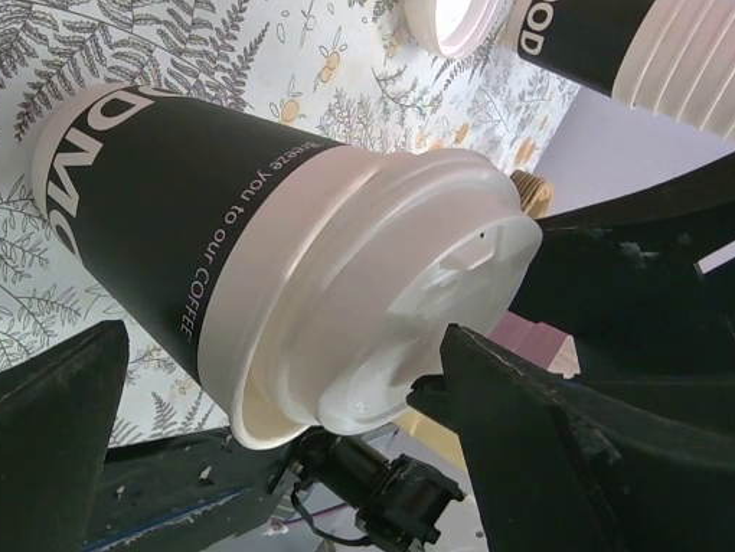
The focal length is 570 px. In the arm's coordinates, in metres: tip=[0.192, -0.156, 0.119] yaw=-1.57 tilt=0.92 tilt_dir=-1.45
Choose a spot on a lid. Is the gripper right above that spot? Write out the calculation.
Lid: at (431, 248)
Where the gripper would land: (284, 337)
Gap right in the picture ≈ 0.018 m
Gap up in the picture ≈ 0.034 m
Picture right, in the arm's axes = (cos(yaw), sin(yaw)) = (cos(-1.57), sin(-1.57)) = (0.001, -1.000)
Picture up, in the arm's axes = (-sin(yaw), cos(yaw)) = (1.000, 0.001)
Move = gap right · picture right + gap up · picture up = 0.018 · (0.001, -1.000) + 0.034 · (1.000, 0.001) = (0.034, -0.018) m
Goal = tip + move = (0.192, -0.156) + (0.034, -0.018) = (0.226, -0.174) m
Distance to move = √(0.034² + (-0.018)²) = 0.038 m
Lined up (within 0.02 m)? 0.038 ≥ 0.02, so no
